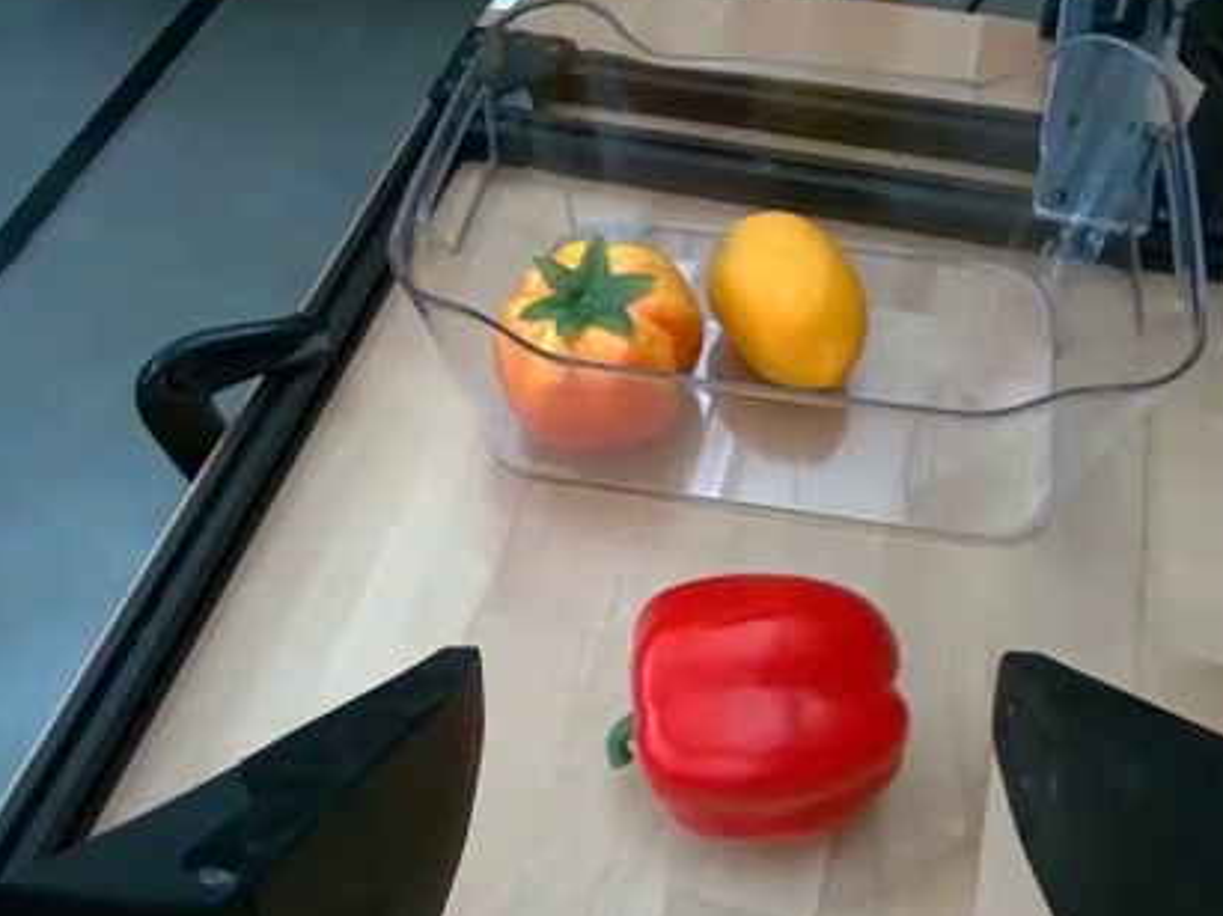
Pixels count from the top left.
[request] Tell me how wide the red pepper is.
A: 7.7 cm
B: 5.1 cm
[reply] A: 7.7 cm
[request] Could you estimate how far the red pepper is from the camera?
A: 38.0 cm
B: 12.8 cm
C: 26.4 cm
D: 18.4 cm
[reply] C: 26.4 cm
